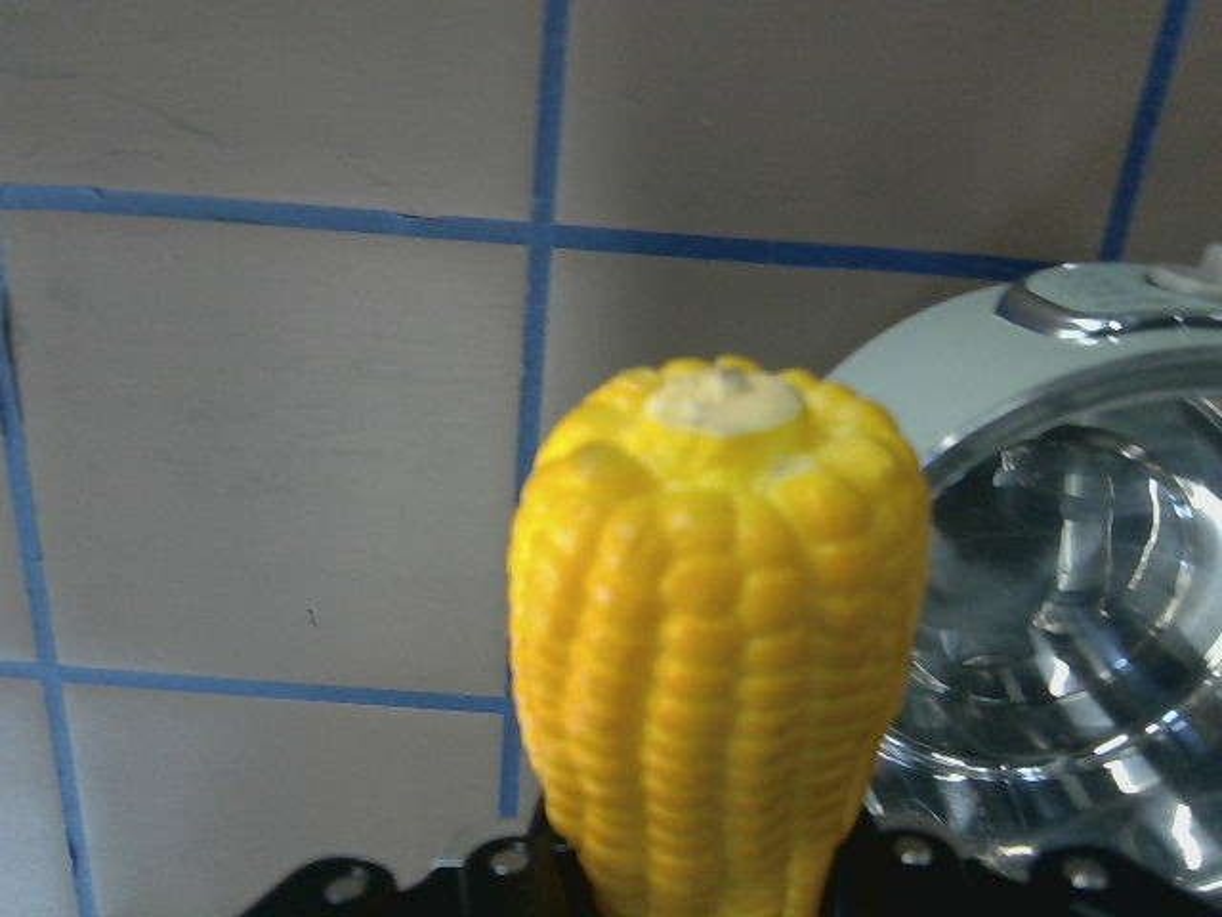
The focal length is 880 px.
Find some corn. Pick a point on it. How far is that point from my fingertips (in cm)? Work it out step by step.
Where the fingertips would meet: pixel (684, 779), depth ~ 16.0 cm
Corn: pixel (718, 545), depth ~ 9.2 cm
Ahead = object depth - fingertip depth = 9.2 - 16.0 = -6.8 cm
Right of the fingertips ~ -0.1 cm
Down from the fingertips ~ -4.9 cm
Total distance = sqrt(ahead**2 + right**2 + down**2) = sqrt((-6.8)**2 + (-0.1)**2 + (-4.9)**2) = 8.4 cm
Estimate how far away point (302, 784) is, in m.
0.476
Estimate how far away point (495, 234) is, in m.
0.375
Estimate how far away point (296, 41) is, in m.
0.354
